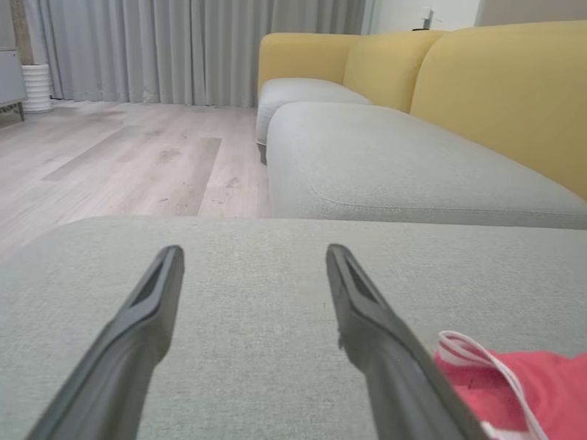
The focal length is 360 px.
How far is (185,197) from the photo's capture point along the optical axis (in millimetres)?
1399

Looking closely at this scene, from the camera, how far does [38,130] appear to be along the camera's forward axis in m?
2.19

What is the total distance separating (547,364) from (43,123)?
2.96 m

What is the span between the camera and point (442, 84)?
1.39 m

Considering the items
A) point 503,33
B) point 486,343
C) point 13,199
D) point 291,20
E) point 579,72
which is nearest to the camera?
point 486,343

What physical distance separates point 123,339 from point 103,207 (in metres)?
1.36

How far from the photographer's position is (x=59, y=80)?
323.7 centimetres

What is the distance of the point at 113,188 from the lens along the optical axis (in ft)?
4.66

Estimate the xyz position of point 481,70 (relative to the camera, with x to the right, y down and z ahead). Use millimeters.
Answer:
(572, -457, 1160)

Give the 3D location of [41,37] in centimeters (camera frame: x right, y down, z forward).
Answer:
(-232.1, -169.6, 306.0)

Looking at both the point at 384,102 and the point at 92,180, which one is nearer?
the point at 92,180

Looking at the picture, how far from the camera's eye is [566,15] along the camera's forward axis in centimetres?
124.0

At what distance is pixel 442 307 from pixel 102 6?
3.88 meters

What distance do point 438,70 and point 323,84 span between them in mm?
970

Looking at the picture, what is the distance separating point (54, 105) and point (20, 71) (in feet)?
2.67

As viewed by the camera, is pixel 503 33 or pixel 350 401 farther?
pixel 503 33

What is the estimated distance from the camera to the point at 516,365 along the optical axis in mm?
224

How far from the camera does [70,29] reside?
3.09 meters

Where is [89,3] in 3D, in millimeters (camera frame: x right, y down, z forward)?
(-1829, -1958, 3034)

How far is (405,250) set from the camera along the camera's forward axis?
380mm

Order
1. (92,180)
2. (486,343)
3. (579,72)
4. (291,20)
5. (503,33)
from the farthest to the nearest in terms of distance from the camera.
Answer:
(291,20), (92,180), (503,33), (579,72), (486,343)

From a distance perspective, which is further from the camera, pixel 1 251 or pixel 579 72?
pixel 1 251

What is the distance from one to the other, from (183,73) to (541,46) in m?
3.13
